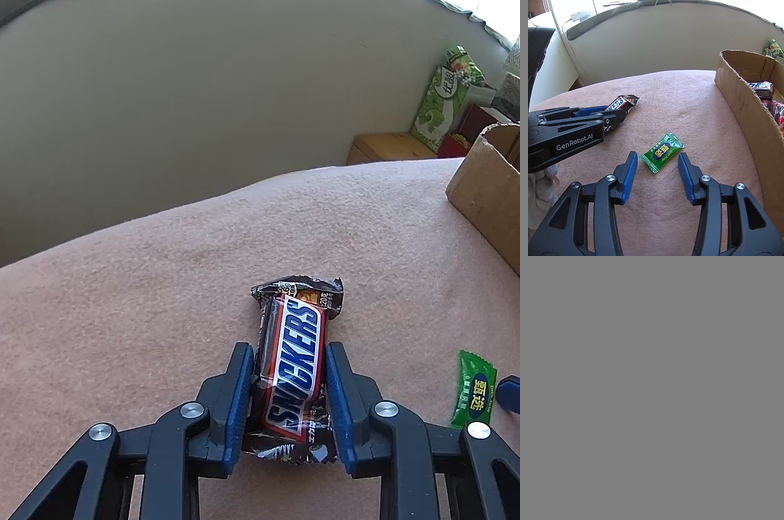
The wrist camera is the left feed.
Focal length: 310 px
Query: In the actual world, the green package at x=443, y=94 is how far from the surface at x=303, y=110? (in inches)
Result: 16.1
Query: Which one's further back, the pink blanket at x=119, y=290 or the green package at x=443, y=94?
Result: green package
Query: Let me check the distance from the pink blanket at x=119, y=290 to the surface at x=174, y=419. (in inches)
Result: 3.3
